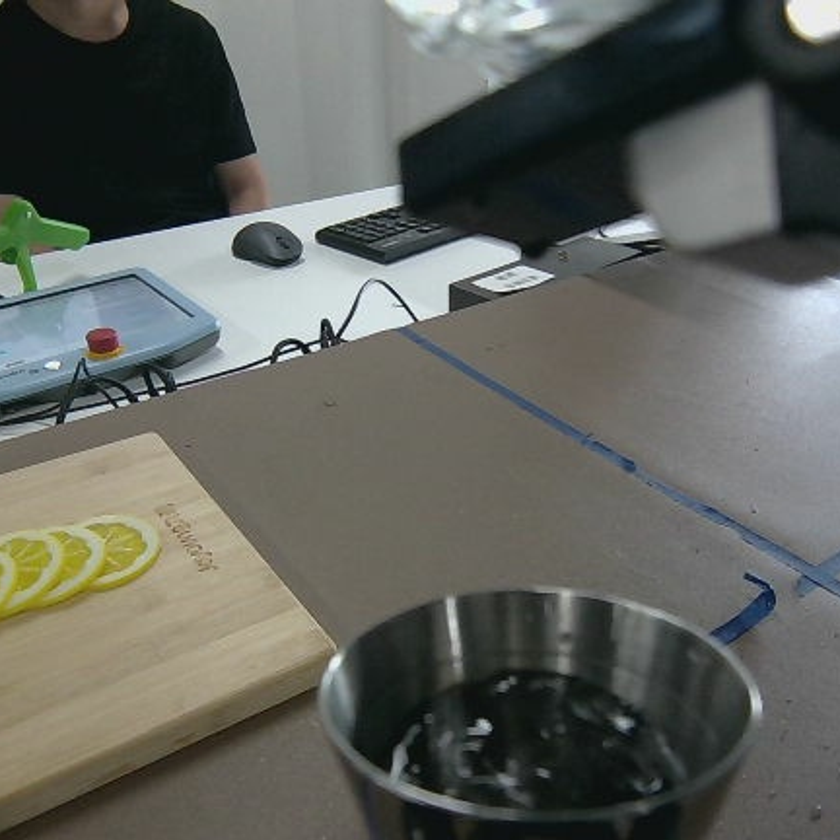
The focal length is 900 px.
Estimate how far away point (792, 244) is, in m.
0.107
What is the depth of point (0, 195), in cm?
138.1
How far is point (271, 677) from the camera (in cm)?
39.0
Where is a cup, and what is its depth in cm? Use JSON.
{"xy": [539, 743], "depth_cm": 12.5}
